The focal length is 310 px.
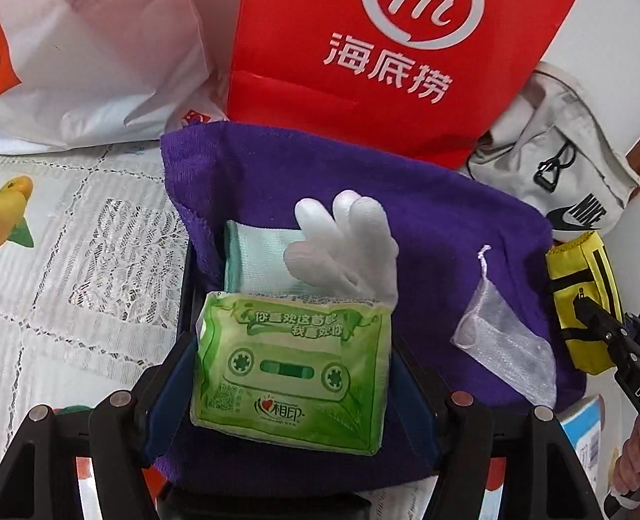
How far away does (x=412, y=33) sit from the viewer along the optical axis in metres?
0.16

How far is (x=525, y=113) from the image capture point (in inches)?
9.22

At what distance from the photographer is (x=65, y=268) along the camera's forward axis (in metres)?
0.14

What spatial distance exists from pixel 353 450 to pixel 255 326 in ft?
0.19

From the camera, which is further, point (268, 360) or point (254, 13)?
point (254, 13)

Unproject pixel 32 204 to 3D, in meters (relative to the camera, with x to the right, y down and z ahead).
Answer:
(-0.201, -0.040, 0.141)

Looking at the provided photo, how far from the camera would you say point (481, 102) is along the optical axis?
7.96 inches

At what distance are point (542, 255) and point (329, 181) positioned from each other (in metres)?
0.24

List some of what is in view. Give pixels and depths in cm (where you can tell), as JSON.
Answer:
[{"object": "green tissue pack", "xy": [291, 370], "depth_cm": 10.1}, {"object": "clear mesh pouch", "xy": [505, 351]}, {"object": "lace tablecloth", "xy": [22, 286]}, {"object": "purple towel", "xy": [445, 231], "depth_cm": 24.7}, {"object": "white glove", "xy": [346, 241], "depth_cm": 14.2}, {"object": "white Miniso bag", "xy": [62, 32]}]

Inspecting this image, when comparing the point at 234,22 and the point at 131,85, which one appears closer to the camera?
the point at 131,85

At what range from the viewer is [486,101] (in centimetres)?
20.1

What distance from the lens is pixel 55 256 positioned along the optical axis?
13.7 cm

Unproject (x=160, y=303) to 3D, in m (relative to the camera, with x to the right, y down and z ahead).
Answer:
(-0.087, 0.024, 0.151)

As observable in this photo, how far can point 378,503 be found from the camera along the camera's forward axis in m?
0.14

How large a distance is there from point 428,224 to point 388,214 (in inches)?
1.54

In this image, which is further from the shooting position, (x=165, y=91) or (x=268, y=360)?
(x=165, y=91)

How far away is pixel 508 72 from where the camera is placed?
17.4 cm

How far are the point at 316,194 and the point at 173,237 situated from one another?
10.0 cm
